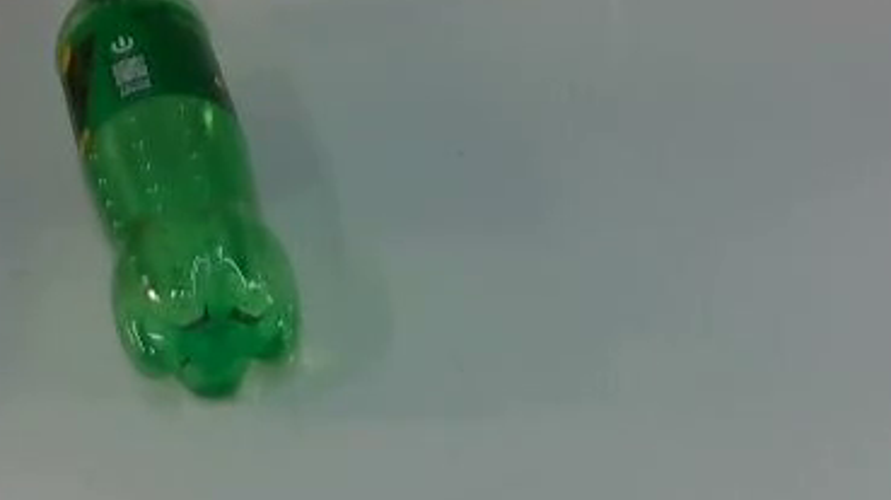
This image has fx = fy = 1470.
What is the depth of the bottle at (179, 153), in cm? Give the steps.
True size: about 5.6 cm
Edges: (87, 177), (242, 138)
Size in the image = sqrt((242 - 87)^2 + (177 - 138)^2) = 160 px
Distance = focal length * true size / size in the image = 1470 * 5.6 / 160 = 51.5 cm
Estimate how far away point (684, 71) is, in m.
0.616
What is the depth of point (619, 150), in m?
0.584
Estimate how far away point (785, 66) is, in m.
0.616
